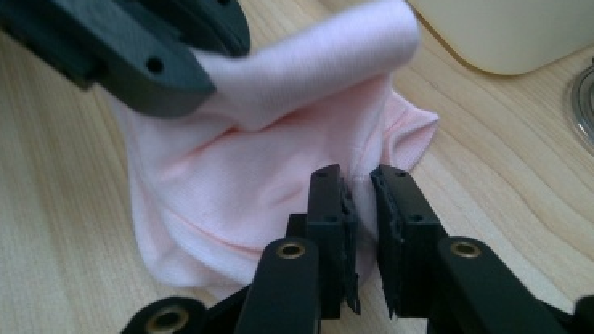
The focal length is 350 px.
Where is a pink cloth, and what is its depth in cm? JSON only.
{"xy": [265, 148], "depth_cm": 10.1}
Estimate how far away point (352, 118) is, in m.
0.100
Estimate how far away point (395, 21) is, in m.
0.076
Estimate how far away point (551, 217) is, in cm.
12.6
